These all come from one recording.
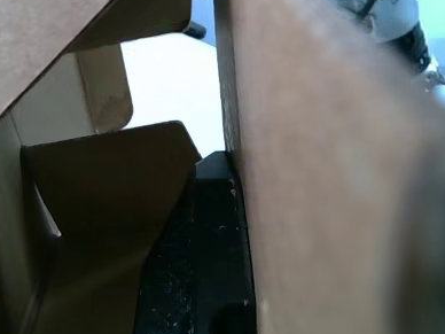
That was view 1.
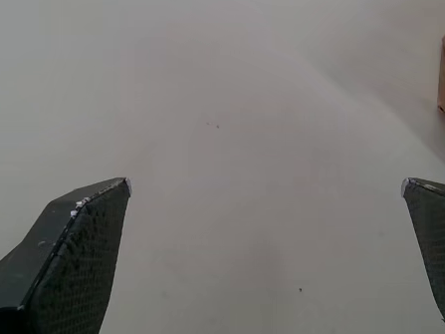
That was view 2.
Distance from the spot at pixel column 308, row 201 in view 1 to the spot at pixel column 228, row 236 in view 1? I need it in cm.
1.5

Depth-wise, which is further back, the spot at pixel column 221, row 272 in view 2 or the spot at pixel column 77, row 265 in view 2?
spot at pixel column 221, row 272 in view 2

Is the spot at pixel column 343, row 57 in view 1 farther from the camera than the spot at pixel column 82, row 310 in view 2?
no

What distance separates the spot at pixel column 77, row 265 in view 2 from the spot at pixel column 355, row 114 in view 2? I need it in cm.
13.9

